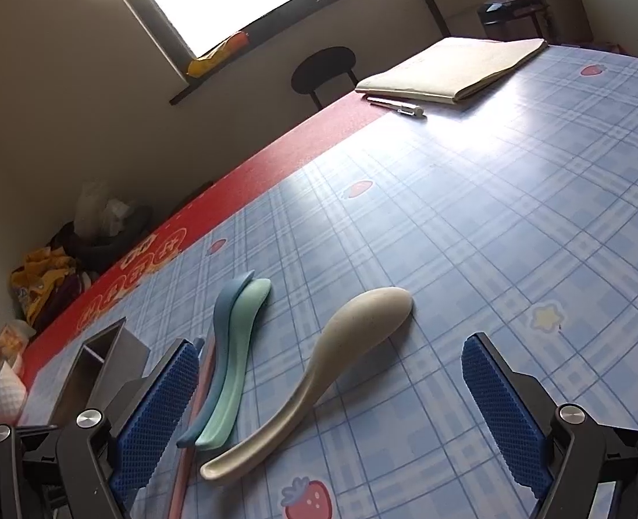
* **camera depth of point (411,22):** 1.141 metres
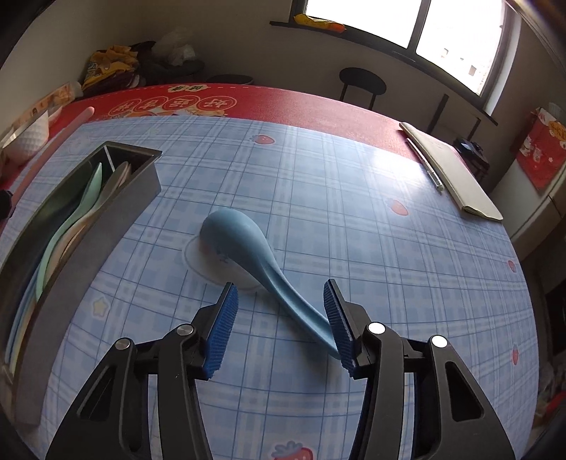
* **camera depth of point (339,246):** 0.175 metres
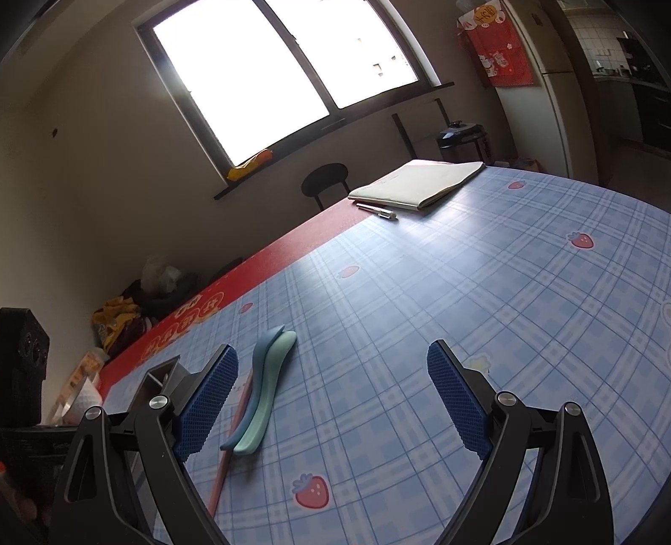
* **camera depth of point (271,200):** 1.262 metres
